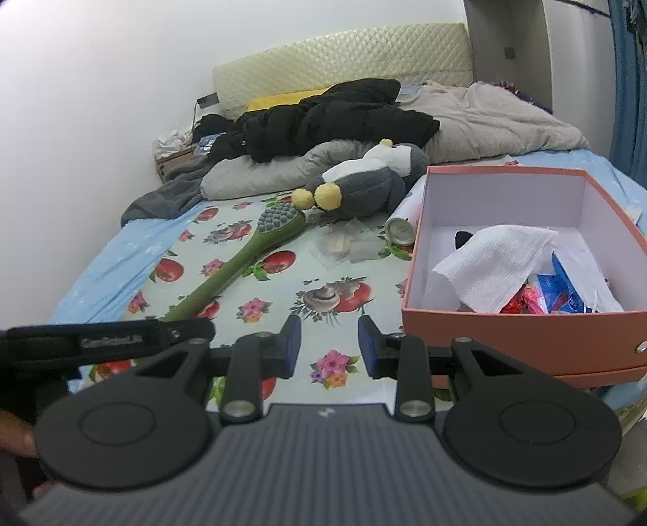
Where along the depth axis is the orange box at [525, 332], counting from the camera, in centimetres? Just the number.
20.3
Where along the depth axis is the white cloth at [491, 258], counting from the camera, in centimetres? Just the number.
33.7
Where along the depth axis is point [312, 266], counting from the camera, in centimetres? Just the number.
52.6
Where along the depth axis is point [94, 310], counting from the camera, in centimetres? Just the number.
53.3
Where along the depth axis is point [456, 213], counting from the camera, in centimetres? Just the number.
51.4
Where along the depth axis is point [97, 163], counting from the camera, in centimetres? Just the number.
130.5
